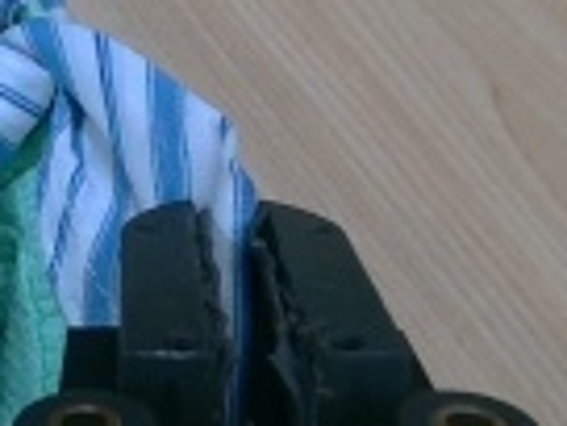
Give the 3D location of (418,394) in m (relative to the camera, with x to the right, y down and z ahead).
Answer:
(0.011, 0.015, 0.077)

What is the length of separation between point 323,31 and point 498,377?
0.091 meters

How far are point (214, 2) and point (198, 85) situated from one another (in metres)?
0.024

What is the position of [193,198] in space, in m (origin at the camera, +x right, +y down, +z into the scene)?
(-0.009, -0.002, 0.093)

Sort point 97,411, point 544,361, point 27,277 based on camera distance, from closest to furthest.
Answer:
point 97,411, point 27,277, point 544,361

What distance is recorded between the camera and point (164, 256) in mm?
85

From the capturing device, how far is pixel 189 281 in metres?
0.081

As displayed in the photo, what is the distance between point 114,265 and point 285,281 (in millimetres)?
20

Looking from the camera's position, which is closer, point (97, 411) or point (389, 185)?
point (97, 411)

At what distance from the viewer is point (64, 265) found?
100 millimetres

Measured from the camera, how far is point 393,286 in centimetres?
20.5

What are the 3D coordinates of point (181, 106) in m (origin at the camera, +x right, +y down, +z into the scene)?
(-0.011, -0.011, 0.092)

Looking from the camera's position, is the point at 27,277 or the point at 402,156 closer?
the point at 27,277

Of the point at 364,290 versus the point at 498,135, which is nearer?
the point at 364,290

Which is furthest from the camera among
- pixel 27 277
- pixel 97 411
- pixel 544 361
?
pixel 544 361

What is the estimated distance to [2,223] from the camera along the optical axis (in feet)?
0.345

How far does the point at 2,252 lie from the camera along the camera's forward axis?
10.5 cm

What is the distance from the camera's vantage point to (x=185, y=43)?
0.219 meters

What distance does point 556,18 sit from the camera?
9.49 inches

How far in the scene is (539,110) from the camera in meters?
0.230

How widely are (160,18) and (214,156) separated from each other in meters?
0.138

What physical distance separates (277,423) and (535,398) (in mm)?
131

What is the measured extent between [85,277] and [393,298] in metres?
0.116
